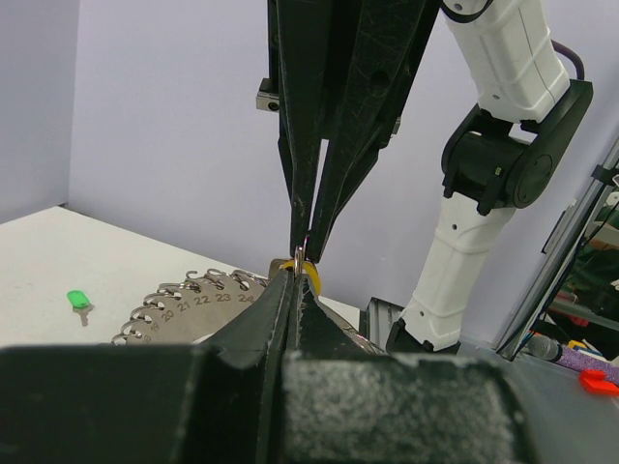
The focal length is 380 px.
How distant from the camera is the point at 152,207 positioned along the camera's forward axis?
855mm

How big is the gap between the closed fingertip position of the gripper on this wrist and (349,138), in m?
0.06

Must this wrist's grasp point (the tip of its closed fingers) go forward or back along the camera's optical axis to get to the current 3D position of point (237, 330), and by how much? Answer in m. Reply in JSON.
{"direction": "back", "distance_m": 0.061}

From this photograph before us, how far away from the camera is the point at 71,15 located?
0.72 meters

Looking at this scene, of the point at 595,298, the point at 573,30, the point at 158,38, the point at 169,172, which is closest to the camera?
the point at 573,30

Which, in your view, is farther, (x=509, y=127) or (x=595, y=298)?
(x=595, y=298)

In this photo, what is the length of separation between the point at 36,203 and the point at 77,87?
10.21 inches

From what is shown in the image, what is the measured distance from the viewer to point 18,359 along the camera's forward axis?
0.03 m

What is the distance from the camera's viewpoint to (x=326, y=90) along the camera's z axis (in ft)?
0.51

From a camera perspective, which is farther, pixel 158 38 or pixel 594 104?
pixel 158 38

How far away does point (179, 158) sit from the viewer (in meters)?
0.81

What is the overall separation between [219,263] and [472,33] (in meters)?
0.64

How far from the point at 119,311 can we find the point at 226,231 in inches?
12.25

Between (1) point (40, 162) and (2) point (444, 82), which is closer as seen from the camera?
(2) point (444, 82)

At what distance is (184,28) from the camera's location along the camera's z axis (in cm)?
72.1

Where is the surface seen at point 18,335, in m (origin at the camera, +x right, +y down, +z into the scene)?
(-0.375, 0.129, 0.488)

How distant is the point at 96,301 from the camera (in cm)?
58.9

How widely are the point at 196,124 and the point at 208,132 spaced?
0.096ft

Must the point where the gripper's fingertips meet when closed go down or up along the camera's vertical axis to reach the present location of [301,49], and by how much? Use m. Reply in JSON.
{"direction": "up", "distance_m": 0.088}

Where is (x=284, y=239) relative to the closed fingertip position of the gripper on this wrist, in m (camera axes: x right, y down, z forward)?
(-0.044, -0.011, 0.682)

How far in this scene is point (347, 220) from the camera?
0.80m

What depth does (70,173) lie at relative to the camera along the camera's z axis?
86.1 centimetres

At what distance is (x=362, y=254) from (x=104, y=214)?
0.60m

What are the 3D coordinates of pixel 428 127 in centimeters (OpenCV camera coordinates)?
(22.8, -20.5, 71.1)

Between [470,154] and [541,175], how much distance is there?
7.0cm

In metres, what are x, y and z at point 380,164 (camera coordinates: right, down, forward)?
(0.144, -0.140, 0.748)

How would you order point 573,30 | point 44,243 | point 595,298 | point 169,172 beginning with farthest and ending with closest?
1. point 595,298
2. point 169,172
3. point 44,243
4. point 573,30
